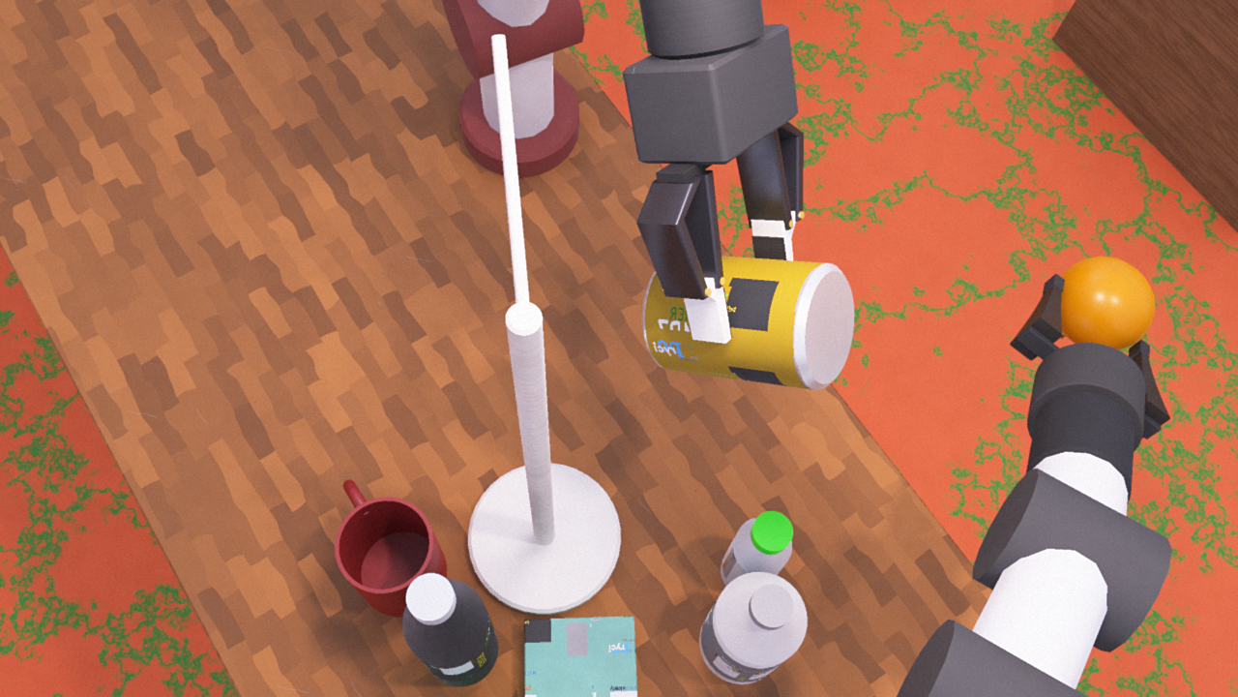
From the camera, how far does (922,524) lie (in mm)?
1009

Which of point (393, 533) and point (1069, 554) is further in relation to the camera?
point (393, 533)

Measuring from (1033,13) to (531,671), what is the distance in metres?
1.678

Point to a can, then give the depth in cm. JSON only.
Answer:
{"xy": [766, 321], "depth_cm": 65.6}

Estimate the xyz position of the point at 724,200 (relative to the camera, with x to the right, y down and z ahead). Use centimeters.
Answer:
(17.6, -24.5, 193.0)

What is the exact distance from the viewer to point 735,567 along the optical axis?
3.016 feet

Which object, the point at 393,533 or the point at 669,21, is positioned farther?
the point at 393,533

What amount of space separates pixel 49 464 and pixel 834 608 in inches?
49.71

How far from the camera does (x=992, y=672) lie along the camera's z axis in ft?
2.002

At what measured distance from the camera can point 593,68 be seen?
79.60 inches

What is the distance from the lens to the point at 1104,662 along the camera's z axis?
1.662 meters

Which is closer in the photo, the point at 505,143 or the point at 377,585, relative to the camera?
the point at 505,143

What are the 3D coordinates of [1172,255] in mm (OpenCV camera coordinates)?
(917, -155, 1922)

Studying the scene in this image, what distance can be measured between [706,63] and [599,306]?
0.499m

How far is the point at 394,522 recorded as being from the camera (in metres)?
0.954

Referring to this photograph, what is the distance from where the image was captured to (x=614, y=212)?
1.116 meters

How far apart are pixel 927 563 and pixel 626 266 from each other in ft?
1.246

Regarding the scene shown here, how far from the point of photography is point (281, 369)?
1.042 metres
